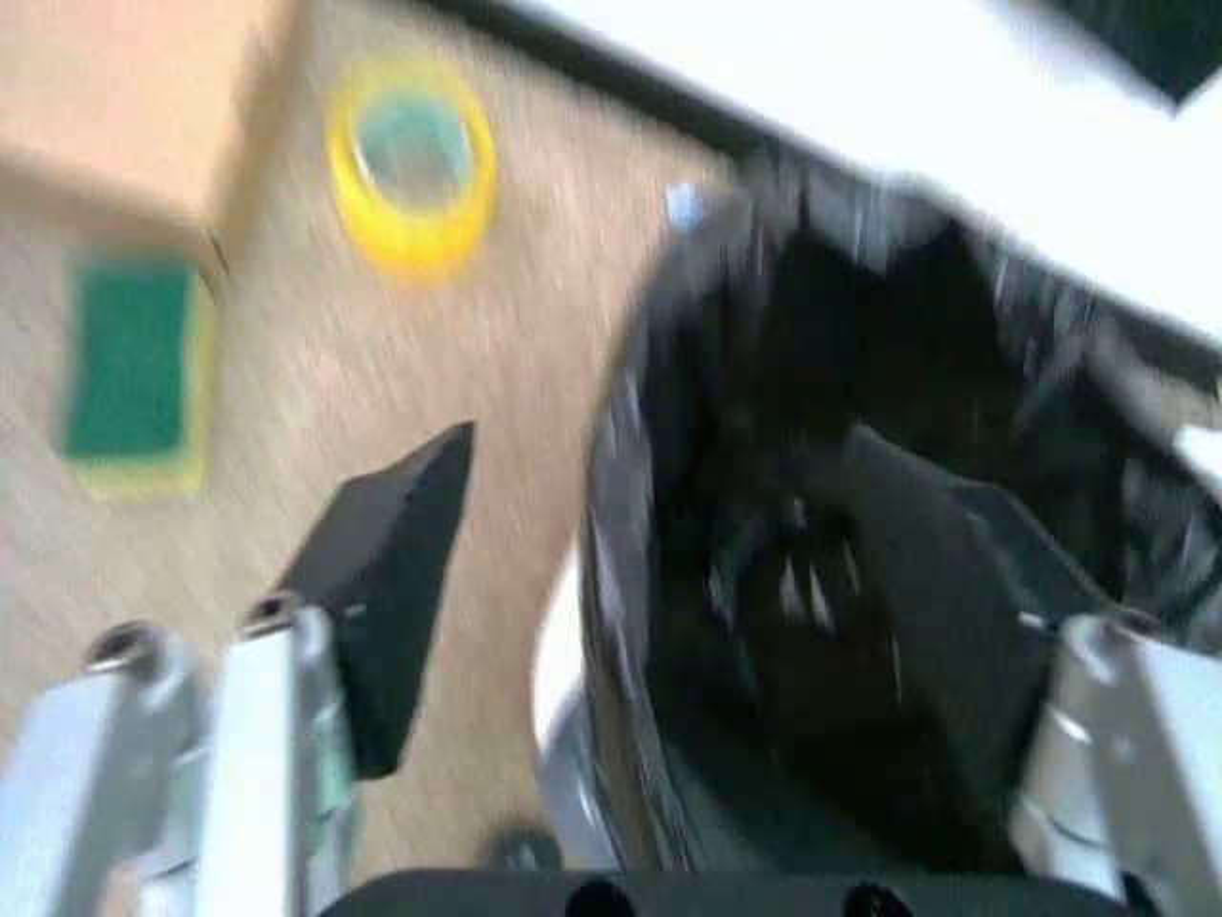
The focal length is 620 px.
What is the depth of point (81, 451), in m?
0.371
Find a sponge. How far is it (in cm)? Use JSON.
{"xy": [138, 411], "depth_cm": 38.5}
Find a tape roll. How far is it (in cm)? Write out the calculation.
Position in the image: (417, 224)
Endpoints: (333, 169), (495, 169)
Size in pixels = 495 - 333 = 162 px
Actual size ≈ 12.1 cm
Depth = focal length * actual size / size in pixels = 620 * 12.1 / 162 = 46.3 cm
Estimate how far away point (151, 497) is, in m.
0.392
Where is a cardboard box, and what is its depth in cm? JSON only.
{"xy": [142, 106], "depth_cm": 38.2}
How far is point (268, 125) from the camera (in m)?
0.460
